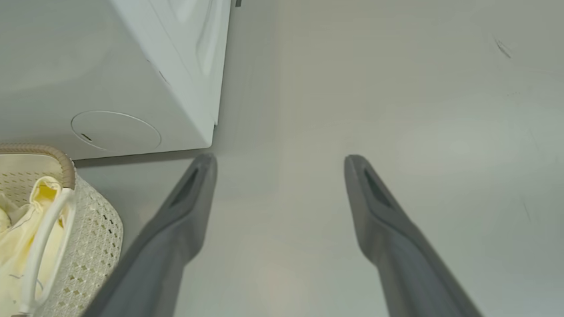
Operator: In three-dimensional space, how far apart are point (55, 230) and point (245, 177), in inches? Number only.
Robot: 10
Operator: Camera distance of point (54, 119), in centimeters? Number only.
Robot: 39
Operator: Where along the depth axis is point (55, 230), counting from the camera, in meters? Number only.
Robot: 0.32
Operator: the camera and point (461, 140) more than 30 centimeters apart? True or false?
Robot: true
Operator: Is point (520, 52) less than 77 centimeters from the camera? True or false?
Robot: true
